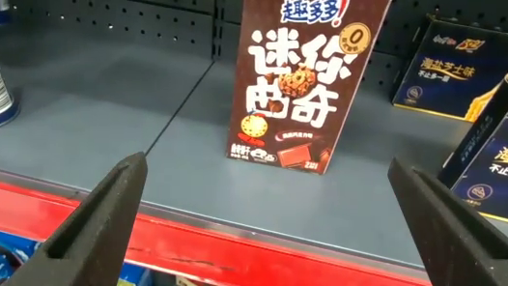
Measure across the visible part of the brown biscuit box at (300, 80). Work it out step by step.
Actual size: about 9.0 cm
Edges: (235, 72), (357, 87)
Size in pixels = sqrt((357 - 235)^2 + (87 - 72)^2) = 123 px
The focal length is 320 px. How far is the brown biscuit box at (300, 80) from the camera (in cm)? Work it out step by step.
Depth = focal length * actual size / size in pixels = 320 * 9.0 / 123 = 23.4 cm
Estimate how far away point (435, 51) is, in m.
0.368
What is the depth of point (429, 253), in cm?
9.6
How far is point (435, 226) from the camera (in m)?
0.093
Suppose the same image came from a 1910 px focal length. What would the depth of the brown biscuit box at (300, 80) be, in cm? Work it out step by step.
Depth = focal length * actual size / size in pixels = 1910 * 9.0 / 123 = 139.8 cm
